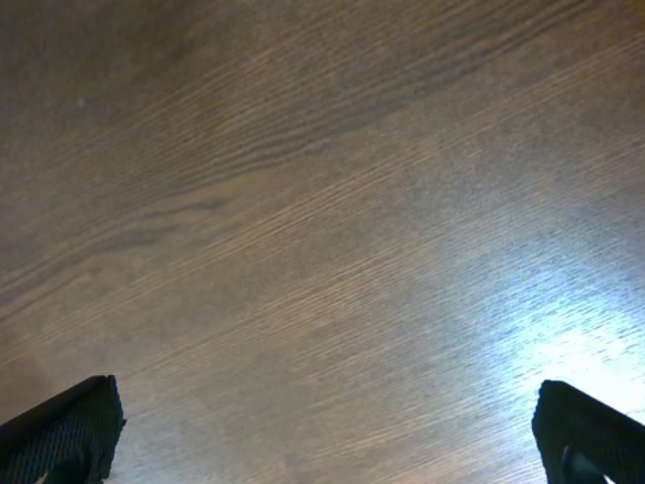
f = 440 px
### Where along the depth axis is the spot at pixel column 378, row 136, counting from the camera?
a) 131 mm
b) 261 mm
b

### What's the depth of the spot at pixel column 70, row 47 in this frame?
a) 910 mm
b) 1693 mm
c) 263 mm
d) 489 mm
c

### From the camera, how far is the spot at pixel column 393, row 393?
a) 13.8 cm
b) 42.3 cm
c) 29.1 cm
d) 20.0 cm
c

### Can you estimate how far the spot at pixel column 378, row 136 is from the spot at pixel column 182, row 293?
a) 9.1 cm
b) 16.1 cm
b

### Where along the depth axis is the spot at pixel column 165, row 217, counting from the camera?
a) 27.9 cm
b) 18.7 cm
a

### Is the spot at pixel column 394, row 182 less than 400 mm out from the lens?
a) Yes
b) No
a

